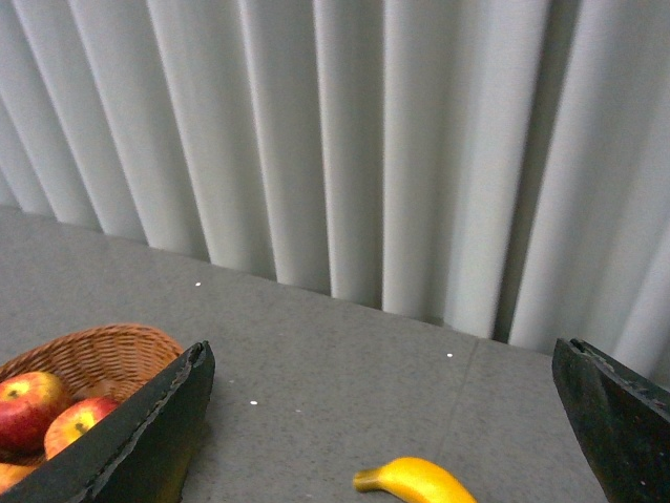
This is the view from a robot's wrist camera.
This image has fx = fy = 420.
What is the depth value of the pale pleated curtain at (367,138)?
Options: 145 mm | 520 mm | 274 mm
520 mm

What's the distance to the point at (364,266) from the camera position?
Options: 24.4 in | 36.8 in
24.4 in

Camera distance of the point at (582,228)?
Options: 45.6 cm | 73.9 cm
45.6 cm

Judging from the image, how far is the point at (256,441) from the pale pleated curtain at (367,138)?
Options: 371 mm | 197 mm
371 mm

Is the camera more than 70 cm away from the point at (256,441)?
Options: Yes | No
No

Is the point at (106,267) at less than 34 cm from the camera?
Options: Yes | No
No

